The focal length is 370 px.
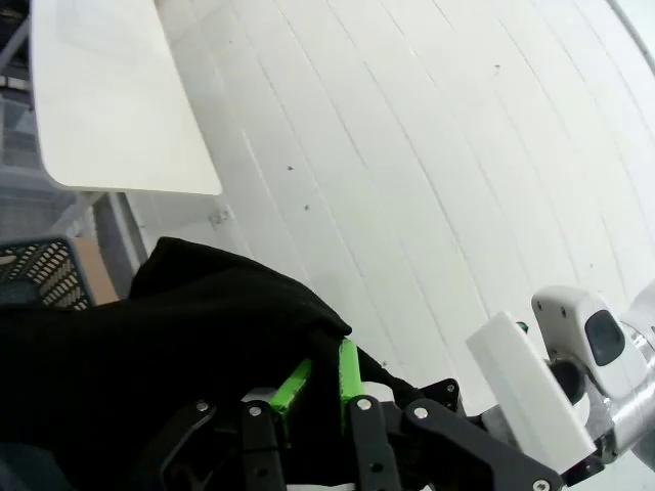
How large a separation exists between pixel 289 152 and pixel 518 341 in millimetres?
1447

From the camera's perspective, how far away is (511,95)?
4.076ft

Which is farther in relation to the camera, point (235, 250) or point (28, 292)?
point (235, 250)

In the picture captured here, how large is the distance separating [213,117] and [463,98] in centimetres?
109.1

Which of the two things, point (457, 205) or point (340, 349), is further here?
point (457, 205)

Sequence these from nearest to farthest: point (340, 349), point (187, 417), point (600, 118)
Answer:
point (187, 417) < point (340, 349) < point (600, 118)

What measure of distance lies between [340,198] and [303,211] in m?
0.16

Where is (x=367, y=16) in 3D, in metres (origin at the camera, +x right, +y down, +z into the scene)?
(0.179, -0.983, 1.355)

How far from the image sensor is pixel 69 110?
58.1 cm

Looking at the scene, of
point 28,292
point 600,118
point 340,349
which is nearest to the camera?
point 340,349

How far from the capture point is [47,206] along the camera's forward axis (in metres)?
1.29

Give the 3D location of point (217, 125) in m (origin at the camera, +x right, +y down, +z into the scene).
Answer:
(-0.494, -0.559, 1.578)

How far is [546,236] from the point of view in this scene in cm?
126.6

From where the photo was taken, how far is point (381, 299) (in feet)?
4.80

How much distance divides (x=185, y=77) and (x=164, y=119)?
34.71 inches

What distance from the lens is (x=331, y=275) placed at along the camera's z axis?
1.50m

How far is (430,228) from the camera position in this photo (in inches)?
54.57

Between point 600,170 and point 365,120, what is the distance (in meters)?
0.99

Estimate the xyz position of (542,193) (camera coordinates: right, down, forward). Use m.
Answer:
(0.841, -0.209, 1.253)

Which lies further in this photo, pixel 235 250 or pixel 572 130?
pixel 235 250

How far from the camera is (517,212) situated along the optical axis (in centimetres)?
128.9

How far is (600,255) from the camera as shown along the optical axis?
3.949ft

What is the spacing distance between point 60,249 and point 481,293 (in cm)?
137.0
